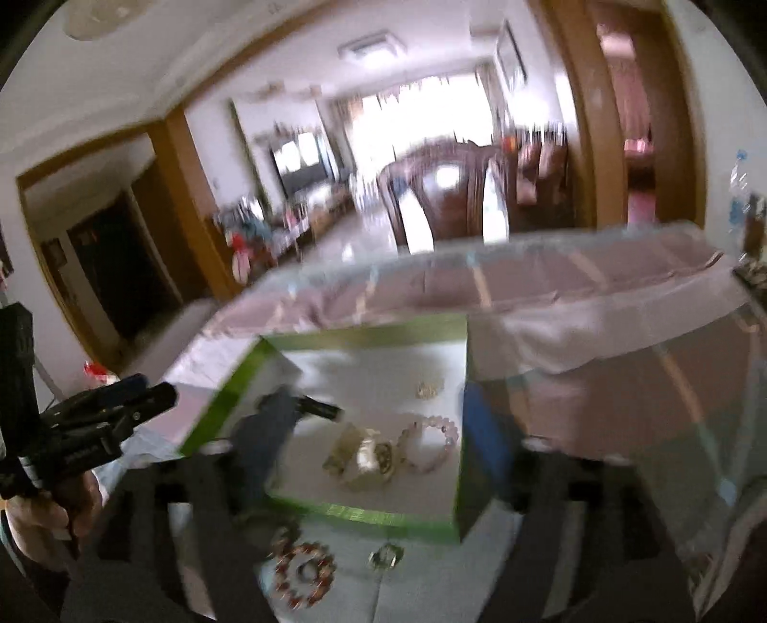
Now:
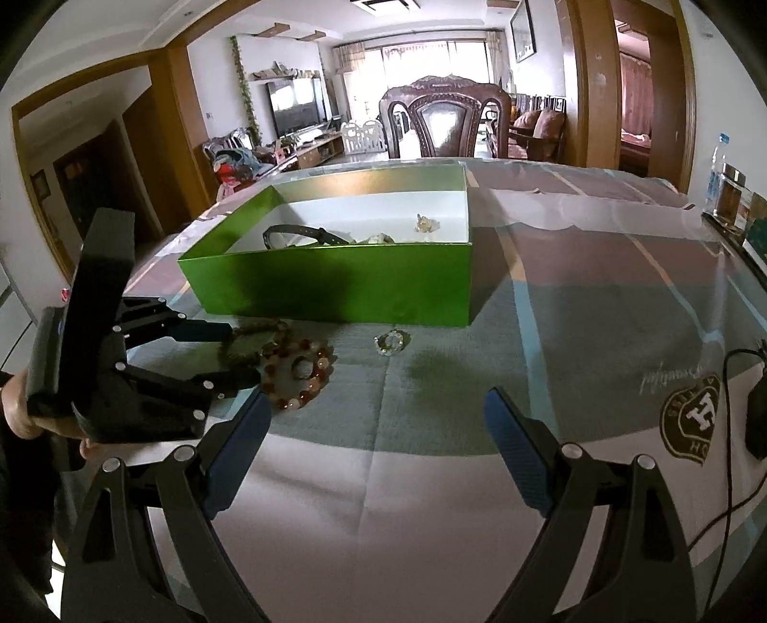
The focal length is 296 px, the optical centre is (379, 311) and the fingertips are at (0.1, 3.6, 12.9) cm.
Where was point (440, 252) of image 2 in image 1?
[426, 523]
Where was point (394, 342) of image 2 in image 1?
[387, 557]
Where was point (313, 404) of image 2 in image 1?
[319, 606]
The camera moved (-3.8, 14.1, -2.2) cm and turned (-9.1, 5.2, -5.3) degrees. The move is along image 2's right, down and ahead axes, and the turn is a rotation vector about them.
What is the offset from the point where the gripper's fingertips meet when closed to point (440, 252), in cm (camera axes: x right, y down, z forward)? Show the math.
Match in image 1: (426, 523)
Lens distortion: too large to triangulate
Depth by eye ≈ 18.1 cm
Right of the camera = (x - centre x) × depth / focal length = (440 - 379) × 18.1 / 296 = 3.7 cm
Down from the camera = (y - centre y) × depth / focal length = (252 - 311) × 18.1 / 296 = -3.6 cm
From the fingertips = (right, down, depth) - fingertips = (3.7, -3.6, 18.1) - (0.1, 3.6, 12.9) = (3.6, -7.2, 5.2) cm
Between the fingers? no
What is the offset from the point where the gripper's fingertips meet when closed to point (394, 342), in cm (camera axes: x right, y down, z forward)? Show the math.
Match in image 1: (387, 557)
Lens distortion: too large to triangulate
Depth by eye ≈ 22.2 cm
Right of the camera = (x - centre x) × depth / focal length = (394 - 379) × 22.2 / 296 = 1.1 cm
Down from the camera = (y - centre y) × depth / focal length = (342 - 311) × 22.2 / 296 = 2.3 cm
From the fingertips = (right, down, depth) - fingertips = (1.1, 2.3, 22.2) - (0.1, 3.6, 12.9) = (1.0, -1.3, 9.3) cm
Between the fingers? no
